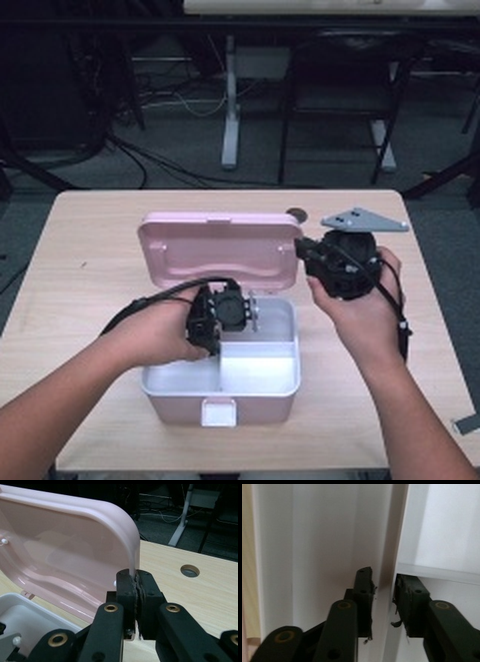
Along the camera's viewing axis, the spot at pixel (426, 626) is 2.8 inches out.
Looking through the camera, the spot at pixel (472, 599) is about 5.0 inches away.
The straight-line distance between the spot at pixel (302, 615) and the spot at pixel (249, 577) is 2.4 inches.
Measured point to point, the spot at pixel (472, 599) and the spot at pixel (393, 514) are 3.8 inches apart.
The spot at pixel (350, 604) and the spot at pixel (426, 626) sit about 1.4 inches from each other.
